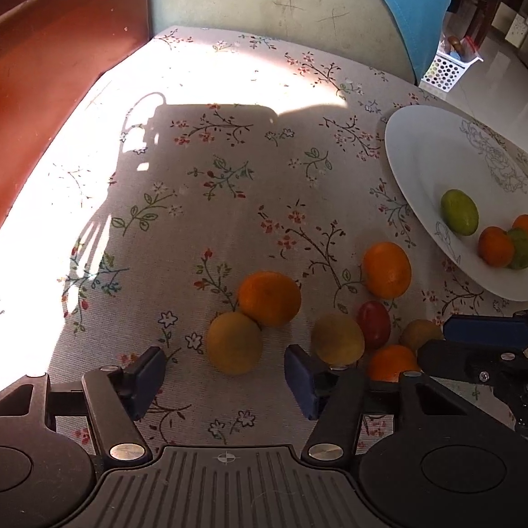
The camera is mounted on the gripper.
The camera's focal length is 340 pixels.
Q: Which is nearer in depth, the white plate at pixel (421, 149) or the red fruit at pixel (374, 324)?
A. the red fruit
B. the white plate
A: A.
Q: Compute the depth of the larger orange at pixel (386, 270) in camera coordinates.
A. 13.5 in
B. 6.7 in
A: B.
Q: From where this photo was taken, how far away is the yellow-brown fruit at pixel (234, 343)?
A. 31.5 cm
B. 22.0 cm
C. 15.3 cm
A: C.
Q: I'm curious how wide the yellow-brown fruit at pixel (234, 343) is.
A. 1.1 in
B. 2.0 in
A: A.
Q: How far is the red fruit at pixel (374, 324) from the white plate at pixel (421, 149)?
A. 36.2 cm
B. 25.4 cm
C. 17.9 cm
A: C.
